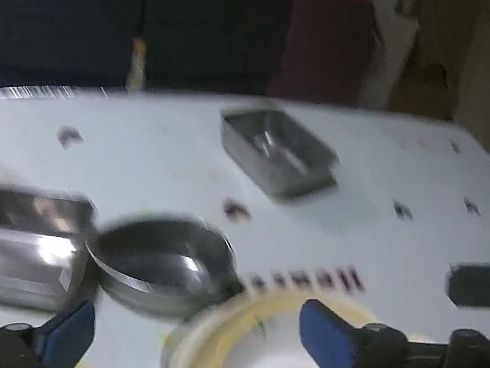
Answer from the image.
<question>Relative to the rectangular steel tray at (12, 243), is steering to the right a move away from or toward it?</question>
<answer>away from</answer>
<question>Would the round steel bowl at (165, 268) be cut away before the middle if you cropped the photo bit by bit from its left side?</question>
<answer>yes</answer>
